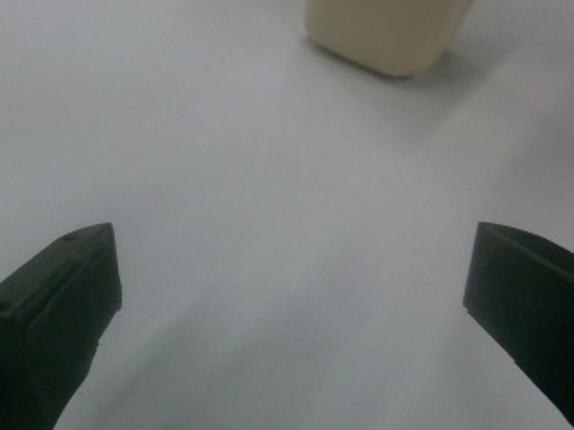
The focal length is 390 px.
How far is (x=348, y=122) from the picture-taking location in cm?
20.2

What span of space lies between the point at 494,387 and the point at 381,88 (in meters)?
0.159

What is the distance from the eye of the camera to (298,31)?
0.827 feet

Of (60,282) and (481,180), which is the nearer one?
(60,282)

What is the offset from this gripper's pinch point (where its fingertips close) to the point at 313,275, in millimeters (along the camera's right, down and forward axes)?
(10, 14, 30)

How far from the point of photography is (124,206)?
0.489 ft

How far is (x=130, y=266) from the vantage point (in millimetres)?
134

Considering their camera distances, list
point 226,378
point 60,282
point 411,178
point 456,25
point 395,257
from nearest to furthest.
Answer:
point 60,282 < point 226,378 < point 395,257 < point 411,178 < point 456,25

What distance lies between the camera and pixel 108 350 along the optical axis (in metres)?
0.116

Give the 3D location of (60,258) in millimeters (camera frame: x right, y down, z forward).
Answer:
(-44, 8, 71)

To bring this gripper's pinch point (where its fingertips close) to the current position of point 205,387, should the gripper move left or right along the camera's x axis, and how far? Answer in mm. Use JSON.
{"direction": "left", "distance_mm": 24}

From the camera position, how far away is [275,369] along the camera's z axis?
0.397 ft

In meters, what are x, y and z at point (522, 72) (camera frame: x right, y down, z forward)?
(0.148, -0.090, 0.258)

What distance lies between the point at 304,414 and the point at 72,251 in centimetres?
8.1

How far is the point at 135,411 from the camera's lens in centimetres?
10.7

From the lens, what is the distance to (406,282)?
5.83 inches

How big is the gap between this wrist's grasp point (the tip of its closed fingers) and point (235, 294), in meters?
0.033

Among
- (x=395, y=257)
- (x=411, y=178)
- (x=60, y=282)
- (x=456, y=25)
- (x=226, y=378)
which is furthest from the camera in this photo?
(x=456, y=25)

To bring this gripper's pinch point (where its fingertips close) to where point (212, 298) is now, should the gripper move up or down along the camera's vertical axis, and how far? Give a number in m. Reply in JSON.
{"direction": "down", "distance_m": 0.021}

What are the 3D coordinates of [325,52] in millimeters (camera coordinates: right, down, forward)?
(23, -99, 240)

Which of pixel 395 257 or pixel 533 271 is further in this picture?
pixel 395 257

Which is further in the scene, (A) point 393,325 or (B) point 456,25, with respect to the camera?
(B) point 456,25

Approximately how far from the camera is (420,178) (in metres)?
0.184

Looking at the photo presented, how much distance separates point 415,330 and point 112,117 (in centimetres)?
15.9

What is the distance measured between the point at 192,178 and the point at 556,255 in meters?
0.127

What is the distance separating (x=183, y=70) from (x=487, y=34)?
0.215 m

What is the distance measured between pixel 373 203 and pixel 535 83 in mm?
160
